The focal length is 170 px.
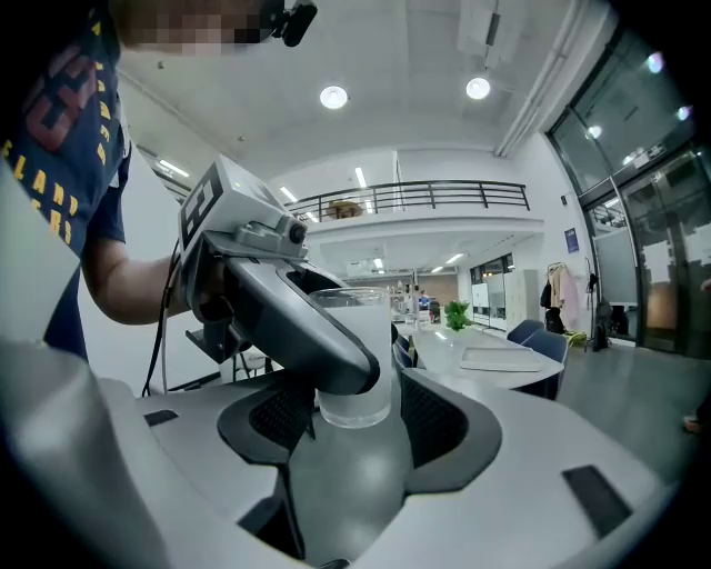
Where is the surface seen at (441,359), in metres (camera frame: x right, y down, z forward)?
(0.469, 0.405, 0.830)

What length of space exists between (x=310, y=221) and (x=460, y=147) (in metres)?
4.560

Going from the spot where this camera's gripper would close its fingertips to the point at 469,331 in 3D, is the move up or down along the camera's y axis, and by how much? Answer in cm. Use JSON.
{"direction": "down", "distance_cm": 36.2}

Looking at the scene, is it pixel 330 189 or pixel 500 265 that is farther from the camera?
pixel 330 189

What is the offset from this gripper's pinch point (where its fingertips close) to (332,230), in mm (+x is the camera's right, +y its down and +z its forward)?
(-525, -1273, 3400)

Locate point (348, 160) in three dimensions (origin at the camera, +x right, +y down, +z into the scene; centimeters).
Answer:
(-29.6, -419.2, 478.2)

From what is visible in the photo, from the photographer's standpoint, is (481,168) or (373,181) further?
(373,181)

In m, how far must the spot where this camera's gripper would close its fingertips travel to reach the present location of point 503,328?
6.622

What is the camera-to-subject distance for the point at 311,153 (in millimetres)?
3808

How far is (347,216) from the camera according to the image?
3.985 m

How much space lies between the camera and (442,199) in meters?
3.338

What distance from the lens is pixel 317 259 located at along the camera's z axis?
357.6cm

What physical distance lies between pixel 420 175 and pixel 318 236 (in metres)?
2.930

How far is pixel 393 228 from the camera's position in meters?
3.274

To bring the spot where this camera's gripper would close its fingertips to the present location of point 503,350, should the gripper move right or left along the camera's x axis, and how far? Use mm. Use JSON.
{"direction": "right", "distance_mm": 821}

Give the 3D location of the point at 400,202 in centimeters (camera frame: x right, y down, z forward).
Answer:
(100.1, -194.2, 356.7)

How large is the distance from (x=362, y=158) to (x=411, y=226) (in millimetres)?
3437

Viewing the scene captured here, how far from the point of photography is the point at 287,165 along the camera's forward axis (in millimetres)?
4040

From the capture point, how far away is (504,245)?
4.152 m

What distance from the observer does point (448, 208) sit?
2.995m

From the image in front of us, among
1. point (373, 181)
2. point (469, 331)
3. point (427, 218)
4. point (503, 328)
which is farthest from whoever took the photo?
point (373, 181)

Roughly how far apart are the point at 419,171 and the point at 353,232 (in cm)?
237.3

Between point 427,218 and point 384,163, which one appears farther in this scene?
point 384,163

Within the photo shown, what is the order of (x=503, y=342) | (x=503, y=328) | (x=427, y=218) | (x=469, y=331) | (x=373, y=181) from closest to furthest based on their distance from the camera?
(x=503, y=342)
(x=469, y=331)
(x=427, y=218)
(x=503, y=328)
(x=373, y=181)

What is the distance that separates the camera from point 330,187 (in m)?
5.992

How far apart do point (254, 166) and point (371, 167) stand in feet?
12.603

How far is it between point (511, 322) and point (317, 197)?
6.089 m
